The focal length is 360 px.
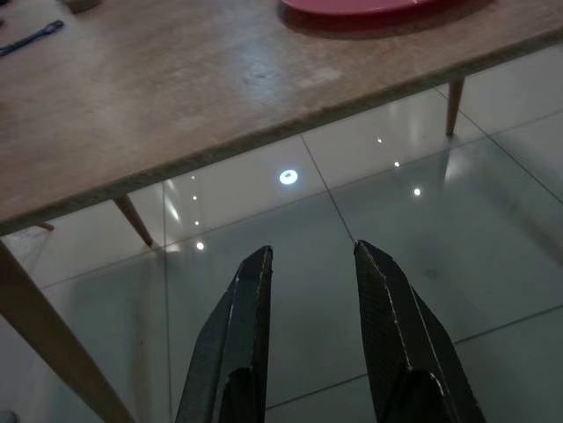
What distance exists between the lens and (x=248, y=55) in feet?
0.96

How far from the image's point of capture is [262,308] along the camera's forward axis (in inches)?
3.23

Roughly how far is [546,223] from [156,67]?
3.154ft

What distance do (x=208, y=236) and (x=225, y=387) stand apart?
42.66 inches

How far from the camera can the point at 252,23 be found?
33.3cm

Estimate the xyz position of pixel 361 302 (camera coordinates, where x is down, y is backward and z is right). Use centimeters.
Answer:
(2.6, -10.1, 2.2)

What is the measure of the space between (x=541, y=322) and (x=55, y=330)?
0.91 metres

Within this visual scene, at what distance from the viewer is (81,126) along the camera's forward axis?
28.1 centimetres

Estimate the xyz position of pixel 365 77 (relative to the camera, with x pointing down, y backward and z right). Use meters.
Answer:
(-0.087, -0.237, 0.054)

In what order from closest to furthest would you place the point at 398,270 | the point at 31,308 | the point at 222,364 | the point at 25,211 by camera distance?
1. the point at 222,364
2. the point at 398,270
3. the point at 25,211
4. the point at 31,308

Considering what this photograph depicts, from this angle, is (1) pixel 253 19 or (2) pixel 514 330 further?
(2) pixel 514 330

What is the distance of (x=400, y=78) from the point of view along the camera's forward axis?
0.23m

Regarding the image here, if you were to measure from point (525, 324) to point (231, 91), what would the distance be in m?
0.83

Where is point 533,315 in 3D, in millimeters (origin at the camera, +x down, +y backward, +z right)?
(233, -780, 547)

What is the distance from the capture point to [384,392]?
0.07 meters

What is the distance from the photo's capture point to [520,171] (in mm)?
1012

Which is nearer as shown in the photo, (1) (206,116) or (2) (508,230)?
(1) (206,116)

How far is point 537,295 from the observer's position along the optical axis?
0.80m

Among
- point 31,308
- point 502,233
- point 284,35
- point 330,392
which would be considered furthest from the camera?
point 502,233

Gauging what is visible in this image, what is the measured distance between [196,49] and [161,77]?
0.146ft

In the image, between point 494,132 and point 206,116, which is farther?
point 494,132

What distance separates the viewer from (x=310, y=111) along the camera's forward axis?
227mm

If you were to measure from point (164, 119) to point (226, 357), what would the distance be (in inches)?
8.92
